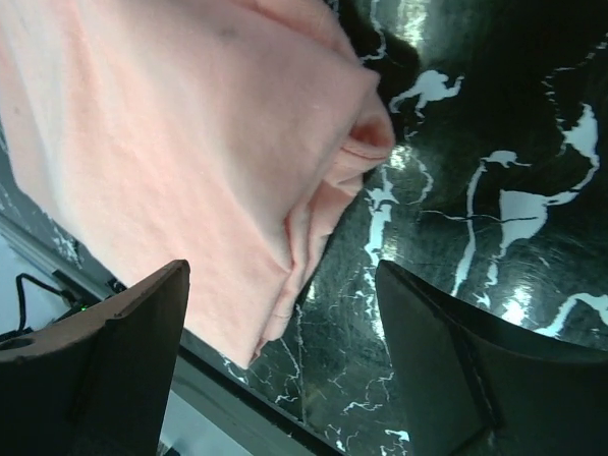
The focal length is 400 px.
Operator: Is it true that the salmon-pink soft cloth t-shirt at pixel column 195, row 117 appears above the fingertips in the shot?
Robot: Yes.
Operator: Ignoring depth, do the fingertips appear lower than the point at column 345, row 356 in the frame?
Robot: No.
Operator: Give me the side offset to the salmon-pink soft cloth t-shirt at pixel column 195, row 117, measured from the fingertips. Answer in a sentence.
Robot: To line the gripper up with the salmon-pink soft cloth t-shirt, it needs to move 1.2 inches left.
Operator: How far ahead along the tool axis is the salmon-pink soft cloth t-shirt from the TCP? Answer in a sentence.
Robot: The approach depth from the fingertips to the salmon-pink soft cloth t-shirt is about 1.4 inches.
